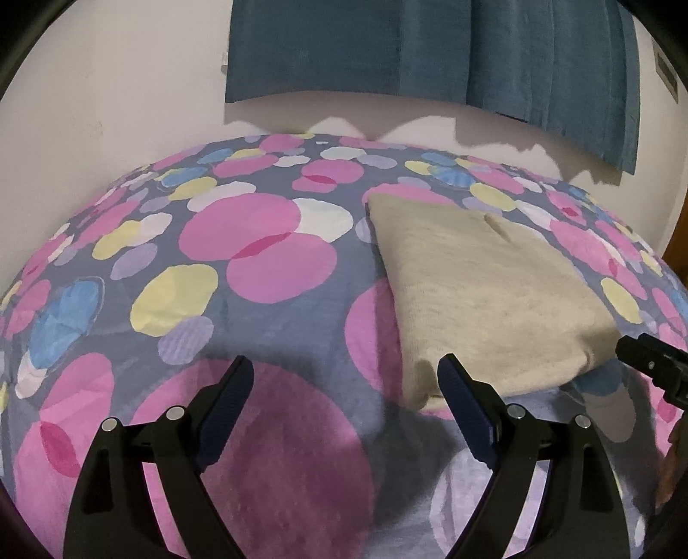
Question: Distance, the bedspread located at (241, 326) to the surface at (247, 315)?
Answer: about 1.2 cm

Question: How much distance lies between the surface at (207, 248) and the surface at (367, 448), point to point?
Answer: about 26.0 cm

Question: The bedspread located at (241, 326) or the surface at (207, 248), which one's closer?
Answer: the bedspread located at (241, 326)

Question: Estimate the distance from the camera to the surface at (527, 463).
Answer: about 4.3 cm

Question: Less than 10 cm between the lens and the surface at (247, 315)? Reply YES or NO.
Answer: NO

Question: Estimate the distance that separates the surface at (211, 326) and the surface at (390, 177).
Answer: about 40.1 cm

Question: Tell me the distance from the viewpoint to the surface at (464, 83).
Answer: about 51.1 cm

